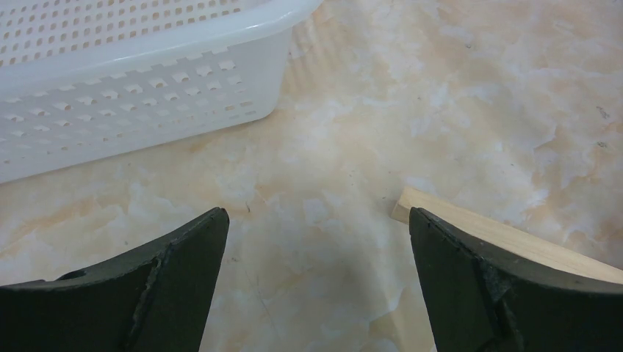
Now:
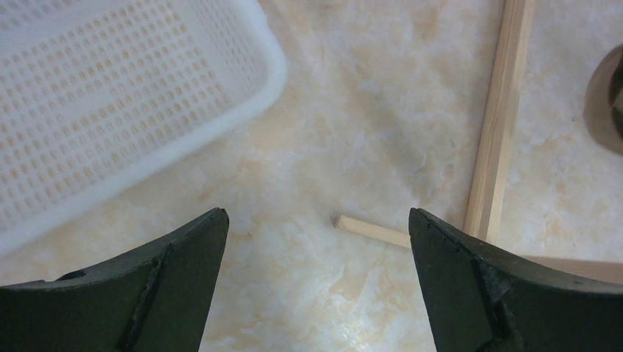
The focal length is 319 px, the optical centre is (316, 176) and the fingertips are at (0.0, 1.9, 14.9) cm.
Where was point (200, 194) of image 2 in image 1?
[192, 144]
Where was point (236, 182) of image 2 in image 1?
[246, 133]
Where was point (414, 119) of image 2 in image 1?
[530, 75]
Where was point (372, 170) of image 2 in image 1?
[461, 138]
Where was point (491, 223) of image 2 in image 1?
out of view
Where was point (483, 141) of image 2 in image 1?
out of view
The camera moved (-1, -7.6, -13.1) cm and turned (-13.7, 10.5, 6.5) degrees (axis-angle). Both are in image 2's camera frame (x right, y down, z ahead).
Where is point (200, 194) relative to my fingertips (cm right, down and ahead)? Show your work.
Same point in image 1: (192, 144)
Lens distortion: small
Corrected for the turn = (192, 144) rotated by (13.7, -10.5, -6.5) degrees = (101, 77)
Disparity in y = 77 - 194 = -117 px
Pixels from centre = 77 - 176 = -99 px
Depth = (focal length * move down - pixels from centre * move ahead) / disparity = (319 * (-7.6) - (-99) * (-13.1)) / (-117) = (-2424.4 - 1296.9) / (-117) = -3721.3 / (-117) = 31.8 cm
Right of the camera = (x - centre x) * depth / focal length = (200 - 316) * 31.8 / 319 = -11.6 cm
Down from the camera = (y - centre y) * depth / focal length = (194 - 176) * 31.8 / 319 = 1.8 cm
Offset = (right, down, depth) - fingertips = (-11.6, 1.8, 31.8) - (0.0, 1.9, 14.9) = (-11.6, -0.1, 16.9) cm
Between the fingers? no
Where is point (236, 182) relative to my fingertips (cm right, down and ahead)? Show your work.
Same point in image 1: (246, 133)
Lens distortion: small
Corrected for the turn = (246, 133) rotated by (13.7, -10.5, -6.5) degrees = (165, 59)
Disparity in y = 59 - 182 = -123 px
Pixels from centre = 59 - 176 = -117 px
Depth = (focal length * move down - pixels from centre * move ahead) / disparity = (319 * (-7.6) - (-117) * (-13.1)) / (-123) = (-2424.4 - 1532.7) / (-123) = -3957.1 / (-123) = 32.2 cm
Right of the camera = (x - centre x) * depth / focal length = (236 - 316) * 32.2 / 319 = -8.1 cm
Down from the camera = (y - centre y) * depth / focal length = (182 - 176) * 32.2 / 319 = 0.6 cm
Offset = (right, down, depth) - fingertips = (-8.1, 0.6, 32.2) - (0.0, 1.9, 14.9) = (-8.1, -1.3, 17.3) cm
Between the fingers? no
